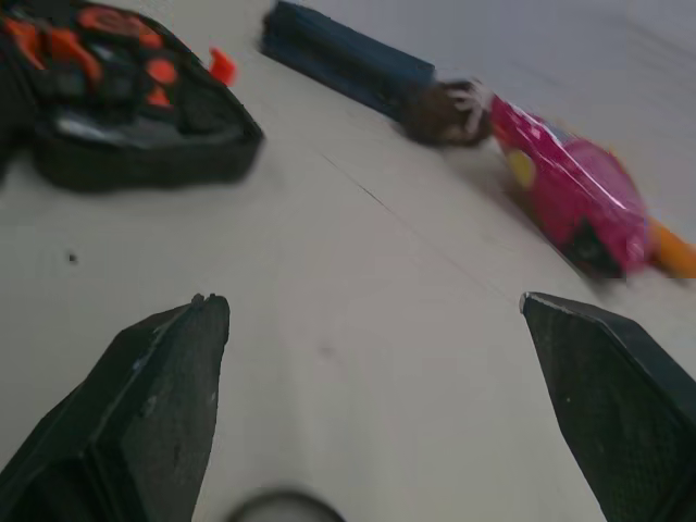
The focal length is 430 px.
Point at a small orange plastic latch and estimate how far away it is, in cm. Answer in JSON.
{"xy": [223, 70], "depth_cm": 35.1}
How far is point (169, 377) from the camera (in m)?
0.066
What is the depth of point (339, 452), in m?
0.171
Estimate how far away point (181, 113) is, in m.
0.289
